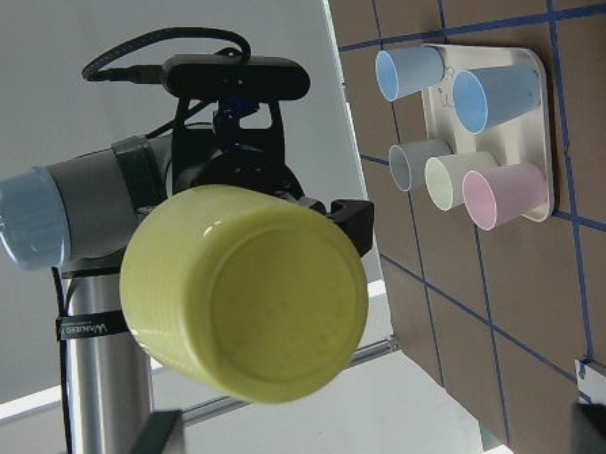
If I'm looking through this camera, how far away is the spot at column 392, row 297?
147.8 cm from the camera.

If I'm looking through this camera, how far away is the spot at column 231, row 64?
37.1 cm from the camera.

If I'm looking through this camera, how far away is the spot at column 483, row 362?
110.6 cm from the camera.

If I'm looking through this camera, how far away is the spot at column 555, row 384?
89.8 cm from the camera.

If I'm looking through this camera, how far away is the spot at column 289, row 220?
20.8 cm from the camera.

If I'm looking through this camera, how far away is the spot at column 433, row 44?
94.0 cm from the camera.

Check whether the distance from the camera to the spot at column 449, row 44 is below 70 cm. Write 1 for yes and 0 for no.
0

Give an estimate of the distance between the spot at column 483, row 362 and the spot at column 392, row 297.
Approximately 39.4 cm.

